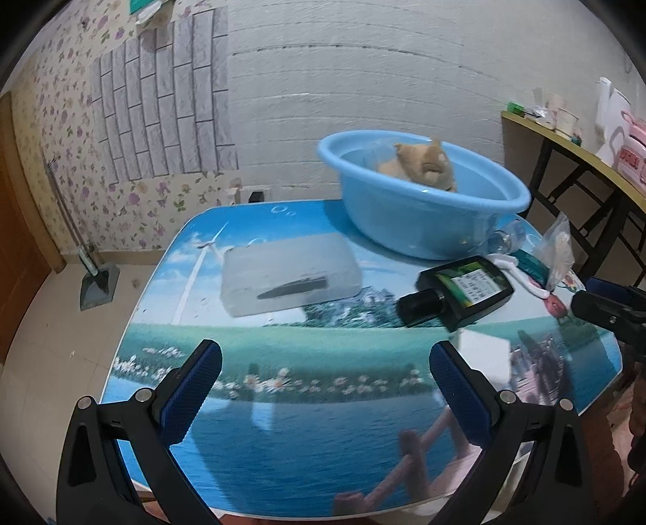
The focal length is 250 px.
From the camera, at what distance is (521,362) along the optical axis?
152 mm

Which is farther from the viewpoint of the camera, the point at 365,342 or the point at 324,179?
the point at 324,179

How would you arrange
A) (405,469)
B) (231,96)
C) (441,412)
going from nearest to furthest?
(405,469)
(441,412)
(231,96)

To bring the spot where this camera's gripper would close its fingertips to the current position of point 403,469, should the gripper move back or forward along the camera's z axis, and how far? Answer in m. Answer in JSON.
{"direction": "back", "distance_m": 0.024}

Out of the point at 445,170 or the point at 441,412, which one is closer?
the point at 441,412

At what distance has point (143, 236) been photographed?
94.1 cm

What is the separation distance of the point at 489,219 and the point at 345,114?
61.5 cm

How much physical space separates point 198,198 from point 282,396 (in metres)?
0.89

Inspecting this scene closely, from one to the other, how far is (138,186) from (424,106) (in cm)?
109.3

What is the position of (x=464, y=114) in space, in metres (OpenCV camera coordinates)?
(0.447, -0.498, 0.585)

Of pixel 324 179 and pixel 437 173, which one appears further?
pixel 324 179

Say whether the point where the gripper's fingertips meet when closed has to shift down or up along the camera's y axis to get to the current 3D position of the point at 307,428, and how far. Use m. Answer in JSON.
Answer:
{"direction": "down", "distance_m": 0.063}

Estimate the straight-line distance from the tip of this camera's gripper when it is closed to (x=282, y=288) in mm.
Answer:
67

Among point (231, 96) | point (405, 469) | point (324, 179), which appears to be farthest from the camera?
point (324, 179)

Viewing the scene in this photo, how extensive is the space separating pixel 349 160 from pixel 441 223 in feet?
0.55

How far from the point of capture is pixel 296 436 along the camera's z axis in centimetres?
12.6

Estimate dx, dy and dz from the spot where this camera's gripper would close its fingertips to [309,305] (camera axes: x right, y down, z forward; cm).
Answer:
(-1.2, -0.5, 7.5)

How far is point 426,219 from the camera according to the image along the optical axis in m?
0.19

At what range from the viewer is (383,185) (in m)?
0.17

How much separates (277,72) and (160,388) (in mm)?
773

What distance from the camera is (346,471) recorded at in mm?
109

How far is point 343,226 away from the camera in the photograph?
296 mm

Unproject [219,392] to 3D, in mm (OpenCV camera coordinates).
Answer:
(-73, 84, 145)

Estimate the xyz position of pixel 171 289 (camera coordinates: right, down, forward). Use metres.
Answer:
(-0.154, 0.020, 0.216)

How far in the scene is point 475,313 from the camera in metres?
0.17

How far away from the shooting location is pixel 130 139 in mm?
619

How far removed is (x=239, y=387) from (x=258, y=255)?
109 millimetres
